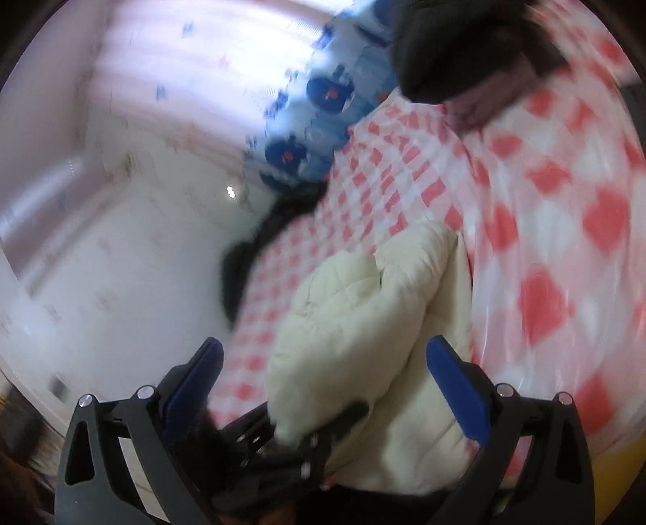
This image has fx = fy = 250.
Roughly how far is pixel (257, 383) from pixel (503, 216) in the actual scene in mm?

approx. 776 millimetres

Roughly how far is pixel (290, 128) from pixel (277, 301) in the actual scene in mm?

approx. 837 millimetres

Roughly how far is pixel (173, 292) from pixel (174, 203) in the actual scene in mm?

approx. 733 millimetres

please estimate depth for pixel (503, 216)
[mm]

approx. 225 millimetres

I need to know: is pixel (173, 292) nearer the camera than pixel (526, 191) is?

no

Is pixel (257, 383) nearer to the camera than pixel (174, 203), or the other way round?

pixel (257, 383)

Depth of pixel (290, 128) from the viewer in mm?

approx. 1089 millimetres

Give me the depth of pixel (277, 301). [mm]

approx. 981 millimetres

